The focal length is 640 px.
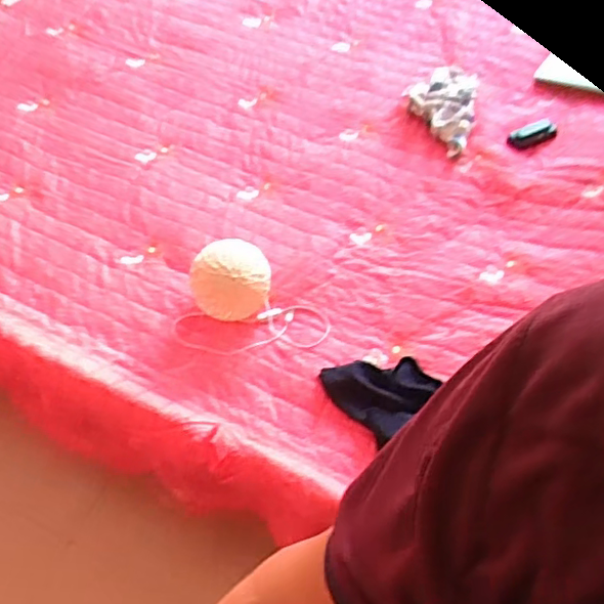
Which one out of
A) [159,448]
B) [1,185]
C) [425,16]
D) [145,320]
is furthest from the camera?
[425,16]

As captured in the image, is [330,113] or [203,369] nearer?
[203,369]

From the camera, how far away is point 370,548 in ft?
1.030

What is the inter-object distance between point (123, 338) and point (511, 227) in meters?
0.788

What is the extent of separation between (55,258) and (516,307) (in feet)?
2.931

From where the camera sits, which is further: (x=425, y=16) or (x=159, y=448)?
(x=425, y=16)

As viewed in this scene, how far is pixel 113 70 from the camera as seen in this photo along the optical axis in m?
1.607

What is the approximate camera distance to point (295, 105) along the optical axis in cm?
152.3

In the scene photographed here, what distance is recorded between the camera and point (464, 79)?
1531 mm

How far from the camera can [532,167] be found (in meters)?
1.348

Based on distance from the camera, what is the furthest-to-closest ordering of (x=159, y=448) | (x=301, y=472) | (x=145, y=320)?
(x=145, y=320) → (x=159, y=448) → (x=301, y=472)

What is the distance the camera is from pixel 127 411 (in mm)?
1075

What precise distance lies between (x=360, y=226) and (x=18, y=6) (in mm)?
1173

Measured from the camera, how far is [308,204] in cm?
134.6

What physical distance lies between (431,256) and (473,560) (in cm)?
101.9

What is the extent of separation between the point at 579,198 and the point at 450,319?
39.2 cm

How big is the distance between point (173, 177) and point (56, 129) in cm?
34.0

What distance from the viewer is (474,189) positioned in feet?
4.384

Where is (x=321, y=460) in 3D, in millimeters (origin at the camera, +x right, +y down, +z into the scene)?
(32, 254, 1024)

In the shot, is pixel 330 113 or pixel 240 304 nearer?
pixel 240 304

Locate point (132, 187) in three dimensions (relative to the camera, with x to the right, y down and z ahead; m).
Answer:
(-0.369, -0.248, 1.385)

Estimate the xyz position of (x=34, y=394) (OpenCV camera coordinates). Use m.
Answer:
(-0.512, 0.177, 1.216)

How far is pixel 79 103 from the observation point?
1539mm
